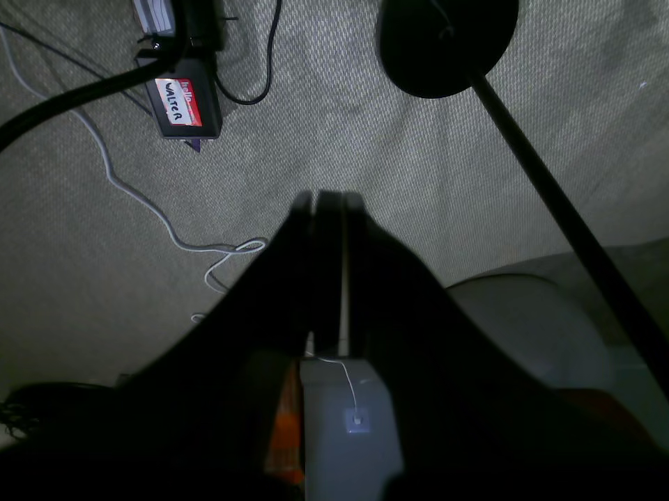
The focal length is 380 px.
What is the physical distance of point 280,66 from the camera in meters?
0.578

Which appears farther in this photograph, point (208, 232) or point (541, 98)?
point (208, 232)

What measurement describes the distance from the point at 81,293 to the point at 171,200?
38.9cm

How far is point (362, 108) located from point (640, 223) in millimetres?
660

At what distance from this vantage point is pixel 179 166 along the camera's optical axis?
67.9cm

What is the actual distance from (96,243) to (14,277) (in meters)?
0.235

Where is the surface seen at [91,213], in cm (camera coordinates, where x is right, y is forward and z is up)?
(-46.8, 73.6, 7.1)

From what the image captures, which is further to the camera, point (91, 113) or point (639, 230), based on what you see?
point (639, 230)

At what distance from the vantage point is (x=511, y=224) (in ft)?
2.787

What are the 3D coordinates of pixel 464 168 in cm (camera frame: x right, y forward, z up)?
(24.7, 72.6, 15.7)

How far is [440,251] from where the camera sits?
0.896 m

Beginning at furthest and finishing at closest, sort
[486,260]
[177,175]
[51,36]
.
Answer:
1. [486,260]
2. [177,175]
3. [51,36]

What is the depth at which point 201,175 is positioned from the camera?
0.695m

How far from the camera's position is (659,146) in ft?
2.197

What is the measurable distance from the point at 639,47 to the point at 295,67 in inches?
19.68

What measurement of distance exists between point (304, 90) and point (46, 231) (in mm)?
585

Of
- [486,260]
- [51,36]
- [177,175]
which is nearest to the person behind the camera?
[51,36]

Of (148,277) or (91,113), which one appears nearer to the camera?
(91,113)

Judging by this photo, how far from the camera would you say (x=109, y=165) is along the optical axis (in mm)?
663

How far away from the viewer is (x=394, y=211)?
79.5 centimetres

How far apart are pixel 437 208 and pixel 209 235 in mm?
484

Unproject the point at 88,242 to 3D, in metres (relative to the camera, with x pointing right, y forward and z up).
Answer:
(-0.506, 0.787, 0.017)

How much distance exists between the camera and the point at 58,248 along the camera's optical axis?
792 mm
